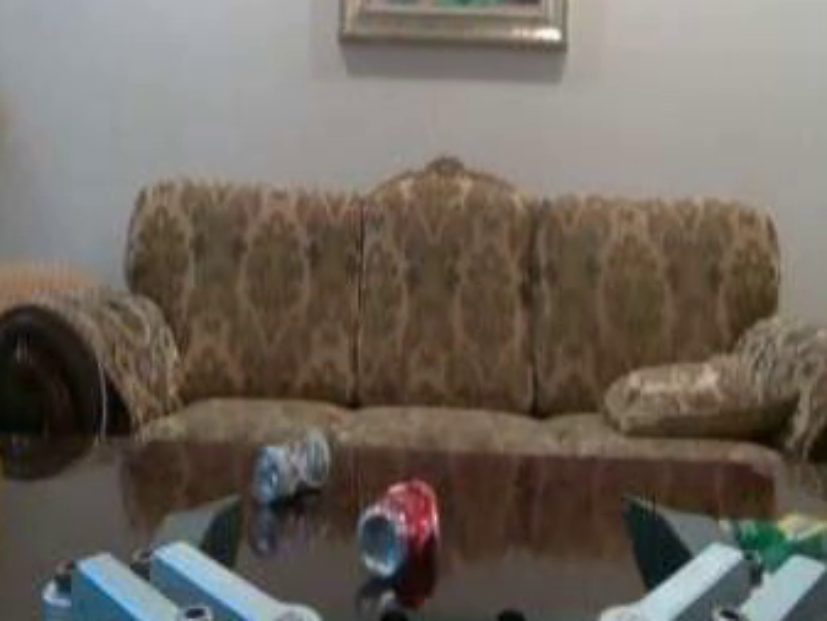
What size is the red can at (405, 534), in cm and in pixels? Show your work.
Real size ≈ 7.2 cm
Edge pixels: (373, 502), (425, 554)
Apparent size = √((425 − 373)² + (554 − 502)²) = 74 px
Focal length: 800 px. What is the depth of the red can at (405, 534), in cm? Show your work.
Distance from the camera = focal length × real size ÷ apparent size = 800 × 7.2 ÷ 74 = 77.8 cm
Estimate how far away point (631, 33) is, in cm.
278.9
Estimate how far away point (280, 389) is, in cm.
240.4
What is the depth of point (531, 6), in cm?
280.2
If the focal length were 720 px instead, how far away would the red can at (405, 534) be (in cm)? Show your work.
Distance from the camera = focal length × real size ÷ apparent size = 720 × 7.2 ÷ 74 = 70.1 cm
